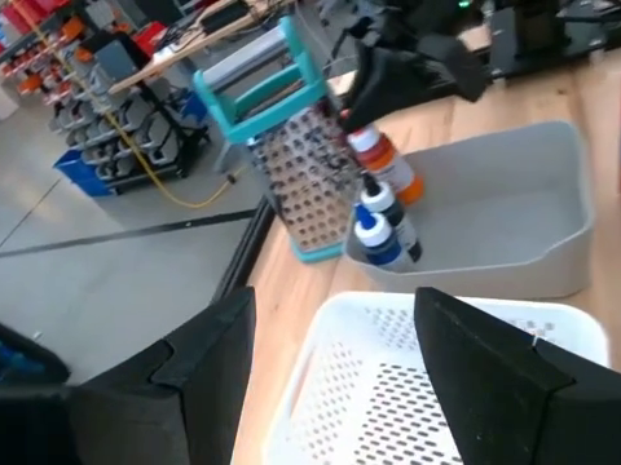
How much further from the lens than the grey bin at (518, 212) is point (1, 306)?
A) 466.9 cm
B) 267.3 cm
B) 267.3 cm

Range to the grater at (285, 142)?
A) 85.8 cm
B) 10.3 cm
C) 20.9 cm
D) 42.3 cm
D) 42.3 cm

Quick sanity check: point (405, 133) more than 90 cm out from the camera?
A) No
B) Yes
A) No

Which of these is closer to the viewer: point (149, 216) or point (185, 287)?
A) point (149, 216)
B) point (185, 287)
B) point (185, 287)

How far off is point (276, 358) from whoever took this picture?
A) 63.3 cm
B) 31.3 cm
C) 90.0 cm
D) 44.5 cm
D) 44.5 cm

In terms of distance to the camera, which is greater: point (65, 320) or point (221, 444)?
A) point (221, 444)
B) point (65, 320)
B) point (65, 320)

